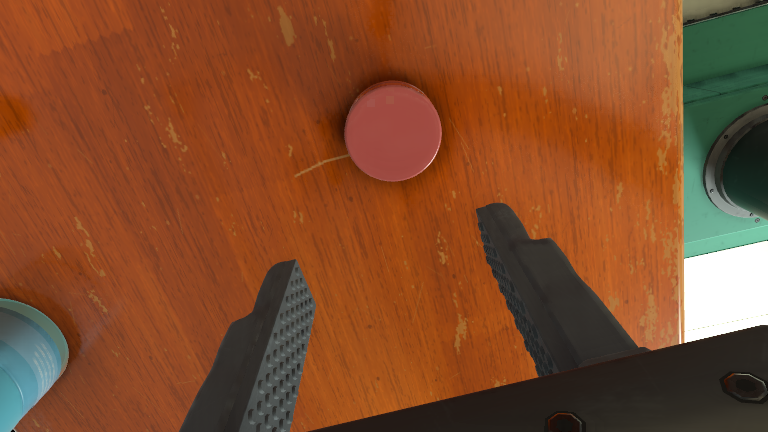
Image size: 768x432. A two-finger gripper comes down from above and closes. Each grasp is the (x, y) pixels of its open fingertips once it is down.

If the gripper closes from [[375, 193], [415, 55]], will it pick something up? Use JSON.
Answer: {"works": true}

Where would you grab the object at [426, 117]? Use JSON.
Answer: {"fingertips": [[324, 136], [463, 119]]}

